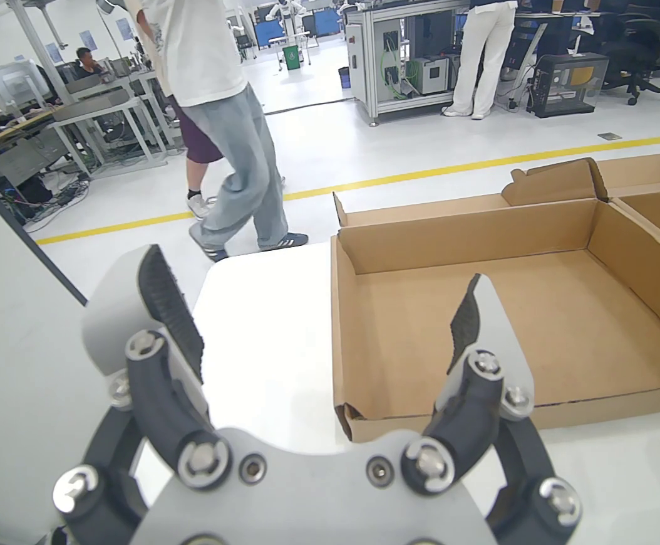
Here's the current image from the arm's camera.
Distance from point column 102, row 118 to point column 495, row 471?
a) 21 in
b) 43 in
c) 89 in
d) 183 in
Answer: d)
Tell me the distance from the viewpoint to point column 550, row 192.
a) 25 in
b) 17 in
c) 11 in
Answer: b)
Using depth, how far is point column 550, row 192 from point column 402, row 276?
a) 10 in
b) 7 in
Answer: a)
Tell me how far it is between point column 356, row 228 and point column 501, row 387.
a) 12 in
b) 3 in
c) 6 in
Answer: a)
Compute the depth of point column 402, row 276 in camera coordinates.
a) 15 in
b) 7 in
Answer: a)
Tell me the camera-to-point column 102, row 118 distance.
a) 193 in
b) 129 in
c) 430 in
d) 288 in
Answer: b)
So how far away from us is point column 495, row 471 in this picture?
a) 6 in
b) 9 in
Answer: b)
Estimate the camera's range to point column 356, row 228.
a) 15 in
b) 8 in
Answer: a)
